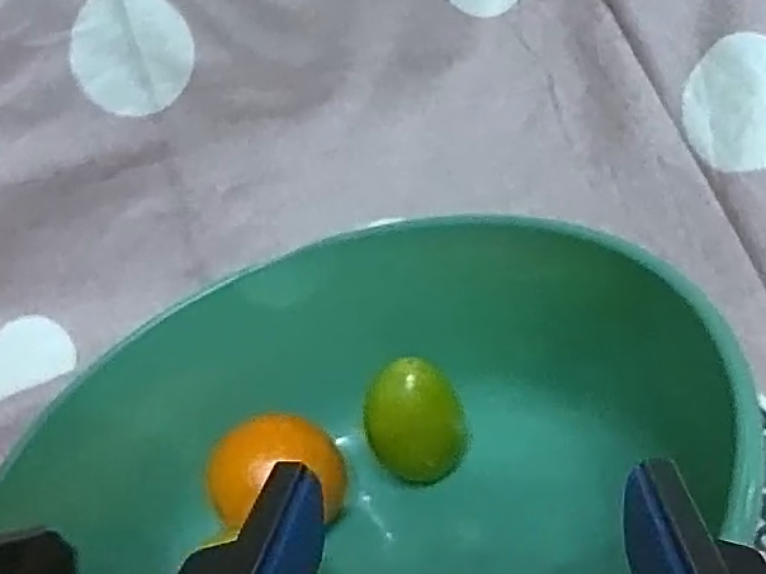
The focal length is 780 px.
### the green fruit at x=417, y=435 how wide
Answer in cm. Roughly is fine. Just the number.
3

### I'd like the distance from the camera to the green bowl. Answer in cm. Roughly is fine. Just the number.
24

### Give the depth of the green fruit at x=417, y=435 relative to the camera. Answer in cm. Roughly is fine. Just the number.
24

